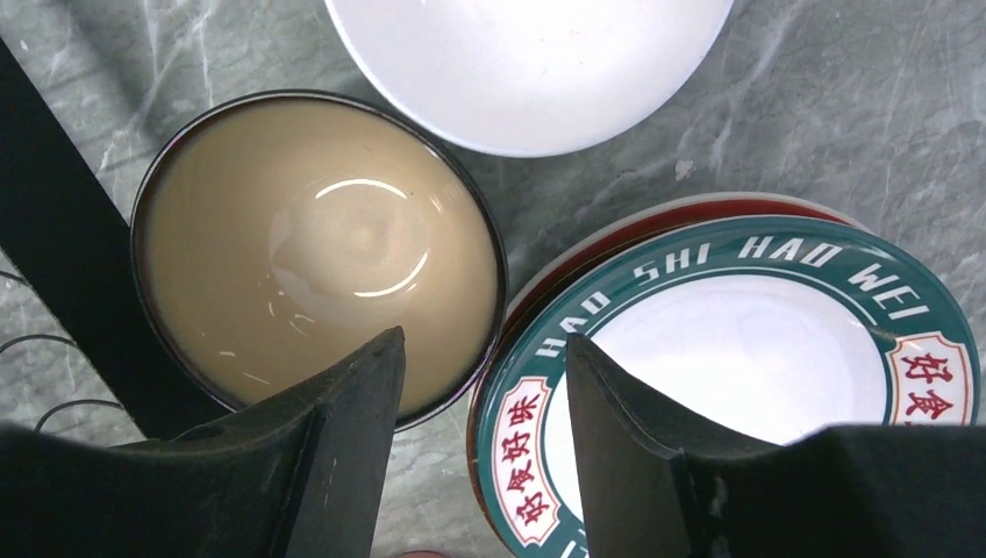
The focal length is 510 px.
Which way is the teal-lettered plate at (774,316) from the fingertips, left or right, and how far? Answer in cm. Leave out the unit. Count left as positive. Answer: -11.4
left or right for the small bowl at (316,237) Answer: left
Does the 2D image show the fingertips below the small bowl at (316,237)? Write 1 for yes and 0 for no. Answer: 1
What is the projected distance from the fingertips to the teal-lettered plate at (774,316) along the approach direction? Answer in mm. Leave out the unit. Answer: 35
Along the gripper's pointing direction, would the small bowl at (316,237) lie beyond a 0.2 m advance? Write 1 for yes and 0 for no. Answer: 0
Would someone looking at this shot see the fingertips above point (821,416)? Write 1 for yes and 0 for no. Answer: 1
